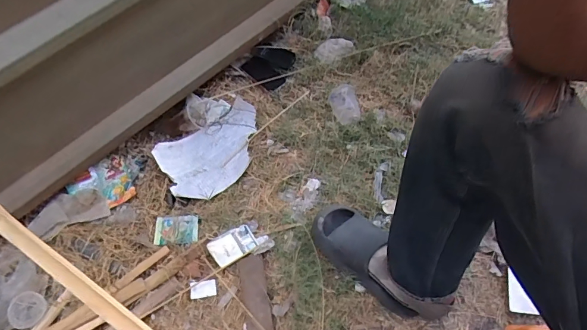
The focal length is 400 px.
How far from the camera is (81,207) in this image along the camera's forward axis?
901 millimetres

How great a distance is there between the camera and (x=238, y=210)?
89.5 centimetres

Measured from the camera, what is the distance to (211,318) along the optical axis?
788 mm

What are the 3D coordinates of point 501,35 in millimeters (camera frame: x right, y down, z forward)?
(578, -356, 1102)

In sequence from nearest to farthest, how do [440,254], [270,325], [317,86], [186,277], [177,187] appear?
[440,254] → [270,325] → [186,277] → [177,187] → [317,86]

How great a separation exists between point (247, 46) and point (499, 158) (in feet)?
2.750

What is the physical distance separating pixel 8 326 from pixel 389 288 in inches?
30.12

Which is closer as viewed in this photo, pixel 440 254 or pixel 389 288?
pixel 440 254

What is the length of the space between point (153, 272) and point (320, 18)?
0.801 metres

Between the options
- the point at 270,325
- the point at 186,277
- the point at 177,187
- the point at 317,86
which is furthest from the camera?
the point at 317,86

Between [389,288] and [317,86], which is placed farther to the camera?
[317,86]

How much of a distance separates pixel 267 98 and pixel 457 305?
2.215 ft

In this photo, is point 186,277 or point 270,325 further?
point 186,277

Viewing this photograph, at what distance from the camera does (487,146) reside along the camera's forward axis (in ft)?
1.267

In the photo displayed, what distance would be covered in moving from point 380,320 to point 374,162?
1.160ft

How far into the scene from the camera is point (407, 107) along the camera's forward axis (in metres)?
0.970

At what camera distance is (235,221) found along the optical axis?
0.881 metres

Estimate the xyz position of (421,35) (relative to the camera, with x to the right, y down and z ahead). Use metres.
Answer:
(0.342, -0.339, 1.064)

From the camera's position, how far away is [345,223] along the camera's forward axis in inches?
30.74

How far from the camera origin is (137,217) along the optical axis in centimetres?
91.2

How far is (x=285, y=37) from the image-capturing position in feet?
3.666

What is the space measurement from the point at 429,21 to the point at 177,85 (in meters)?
0.711

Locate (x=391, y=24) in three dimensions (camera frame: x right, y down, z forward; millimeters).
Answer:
(260, -367, 1071)
